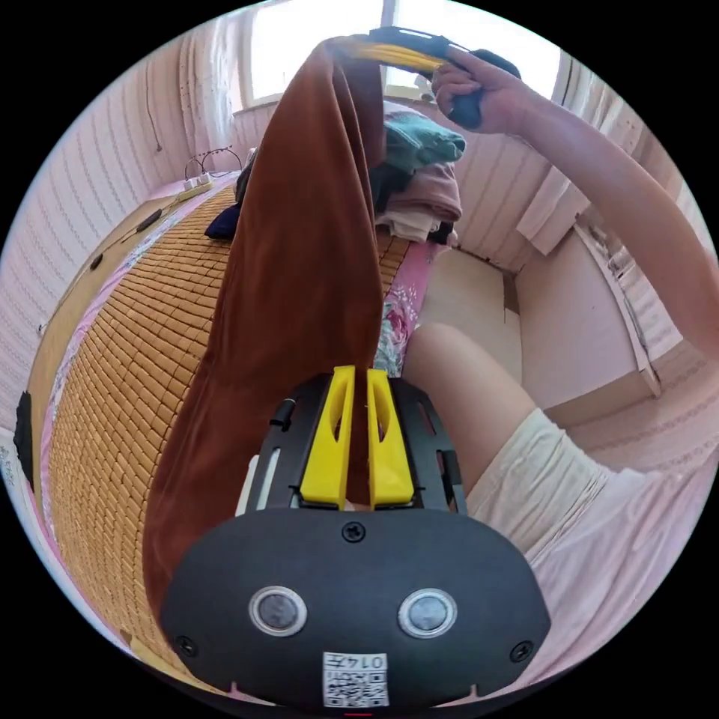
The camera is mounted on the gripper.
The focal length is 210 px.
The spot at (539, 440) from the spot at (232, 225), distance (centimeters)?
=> 85.3
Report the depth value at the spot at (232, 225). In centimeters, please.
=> 47.9
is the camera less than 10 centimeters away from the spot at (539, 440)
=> no
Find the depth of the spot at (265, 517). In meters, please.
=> 0.047
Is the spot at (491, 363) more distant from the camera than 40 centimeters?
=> no
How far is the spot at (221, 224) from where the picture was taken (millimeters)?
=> 479
